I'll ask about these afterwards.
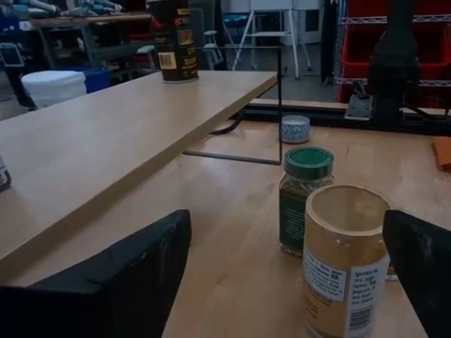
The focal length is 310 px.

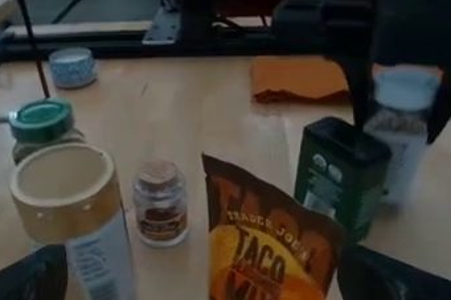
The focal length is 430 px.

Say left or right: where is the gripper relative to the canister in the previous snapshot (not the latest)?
left
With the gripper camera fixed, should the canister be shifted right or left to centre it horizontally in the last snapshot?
right
